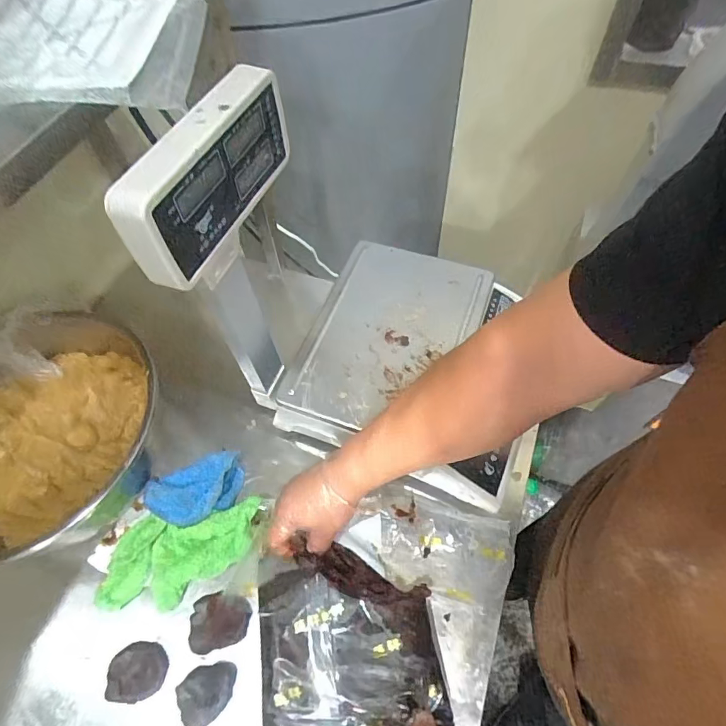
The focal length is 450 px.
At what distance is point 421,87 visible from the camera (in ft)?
3.78

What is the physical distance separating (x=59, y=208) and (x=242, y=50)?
1.561 feet

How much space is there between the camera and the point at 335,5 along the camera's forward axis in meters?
0.78

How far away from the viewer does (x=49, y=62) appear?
1.303ft

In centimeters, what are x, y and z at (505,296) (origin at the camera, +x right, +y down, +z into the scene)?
(21.8, -10.2, 68.7)

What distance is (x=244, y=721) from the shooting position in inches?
19.97

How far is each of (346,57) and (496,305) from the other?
0.68 meters

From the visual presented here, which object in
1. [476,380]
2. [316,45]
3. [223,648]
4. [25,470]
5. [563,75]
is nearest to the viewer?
[476,380]

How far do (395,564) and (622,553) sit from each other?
1.210 feet

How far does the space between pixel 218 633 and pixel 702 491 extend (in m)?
0.54

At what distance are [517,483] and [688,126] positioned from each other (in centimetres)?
52.4

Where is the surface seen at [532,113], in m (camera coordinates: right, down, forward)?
(0.431, -0.632, 1.134)

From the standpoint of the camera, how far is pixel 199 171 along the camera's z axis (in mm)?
380

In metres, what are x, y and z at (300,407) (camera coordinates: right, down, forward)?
(-0.081, 0.057, 0.574)

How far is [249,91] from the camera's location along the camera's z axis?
40.6 centimetres

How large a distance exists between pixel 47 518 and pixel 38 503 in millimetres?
26

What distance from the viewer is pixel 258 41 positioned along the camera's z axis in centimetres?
84.8

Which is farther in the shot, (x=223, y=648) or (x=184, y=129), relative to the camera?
(x=223, y=648)

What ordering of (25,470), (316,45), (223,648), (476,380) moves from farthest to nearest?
(316,45)
(25,470)
(223,648)
(476,380)

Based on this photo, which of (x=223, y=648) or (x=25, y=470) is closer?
(x=223, y=648)

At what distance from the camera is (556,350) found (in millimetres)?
334

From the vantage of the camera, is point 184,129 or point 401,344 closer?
point 184,129

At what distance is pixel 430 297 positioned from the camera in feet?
2.12
